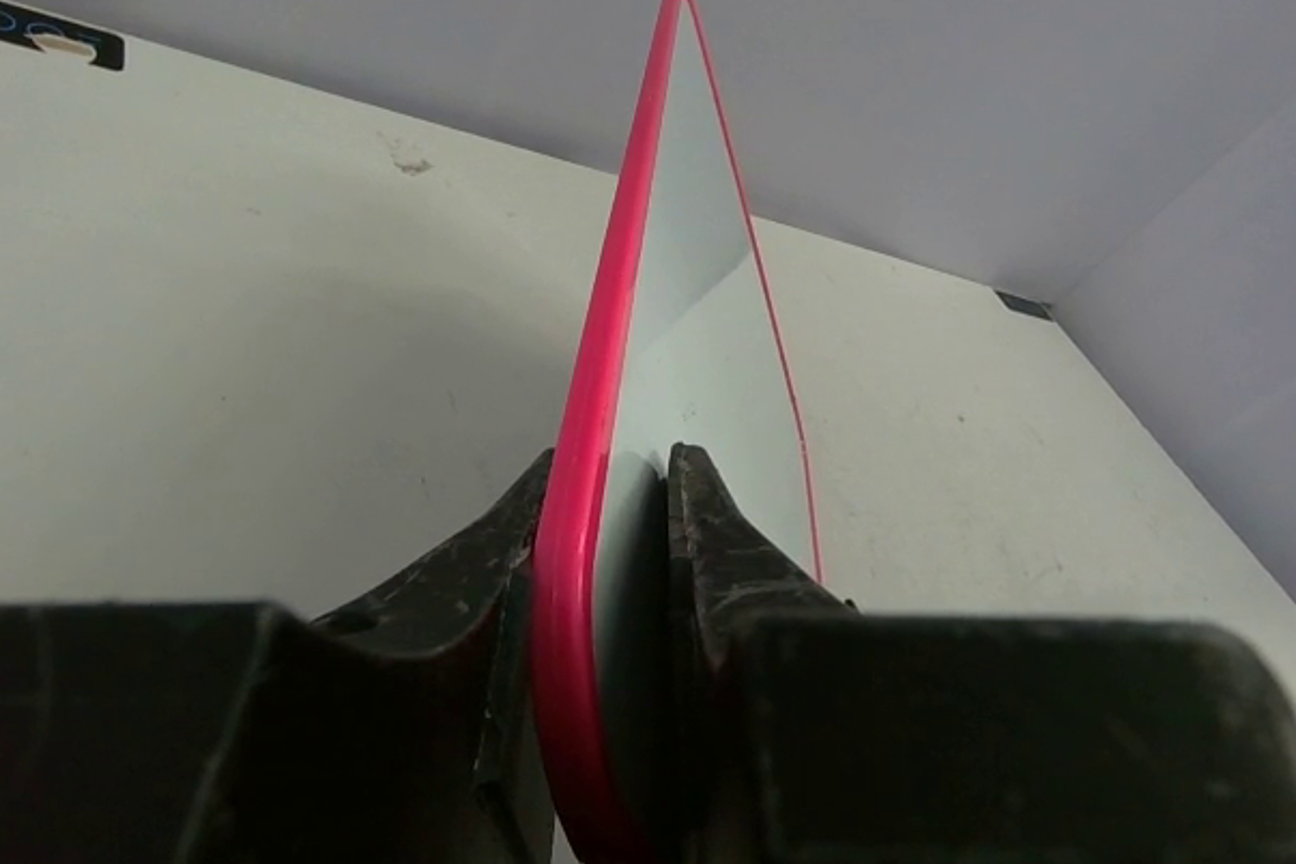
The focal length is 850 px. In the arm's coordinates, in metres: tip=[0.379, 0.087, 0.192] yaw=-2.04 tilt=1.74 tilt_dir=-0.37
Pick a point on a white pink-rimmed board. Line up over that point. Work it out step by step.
White pink-rimmed board: at (598, 675)
Going straight down, the gripper lands at: (621, 466)
Error right in the picture ≈ -0.013 m
Error up in the picture ≈ -0.056 m
Picture right, in the arm's axes = (cos(yaw), sin(yaw)) = (cos(-2.04), sin(-2.04)) = (-0.452, -0.892)
Picture up, in the arm's axes = (-sin(yaw), cos(yaw)) = (0.892, -0.452)
Move = error right × picture right + error up × picture up = -0.013 × (-0.452, -0.892) + (-0.056) × (0.892, -0.452) = (-0.044, 0.037) m
Goal = tip + move = (0.379, 0.087) + (-0.044, 0.037) = (0.335, 0.124) m
Distance to move = √((-0.044)² + 0.037²) = 0.057 m
Lined up already (within 0.02 m)? 0.057 ≥ 0.02, so no
